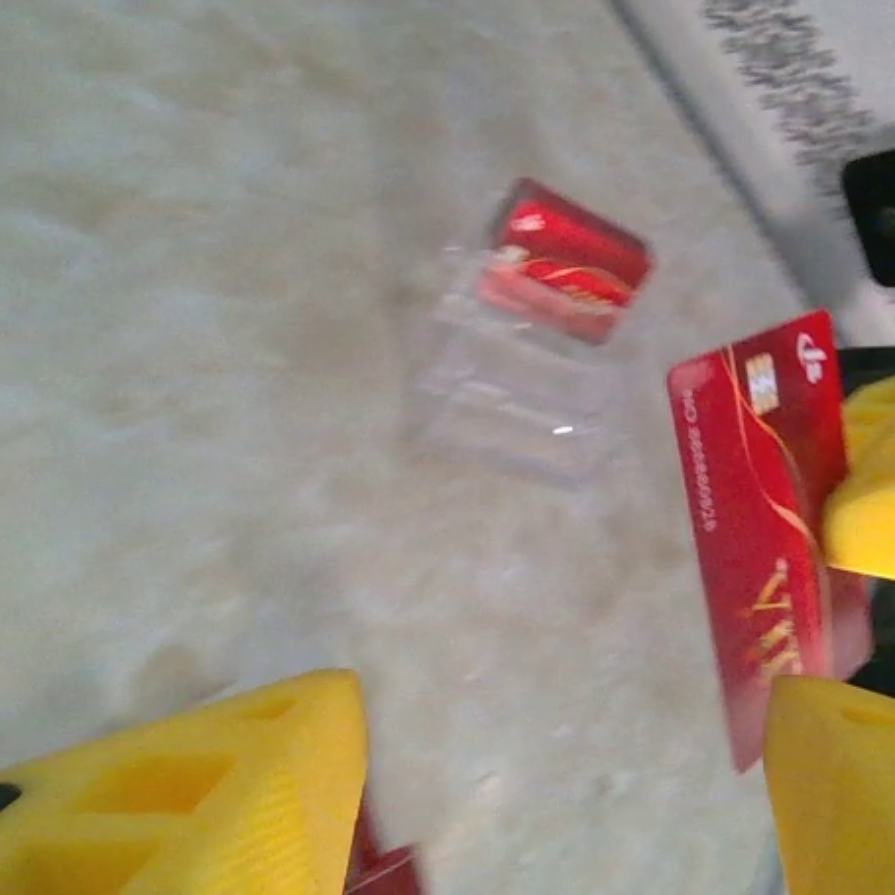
[request] Where's the red credit card @ 766,541 relative to the claw, left or right? Use a full sentence.
[reply] To reach the red credit card @ 766,541, the hand has to go right.
[request] Find the depth of the red credit card @ 766,541. Use a full sentence.
[reply] The red credit card @ 766,541 is at a depth of 6.2 in.
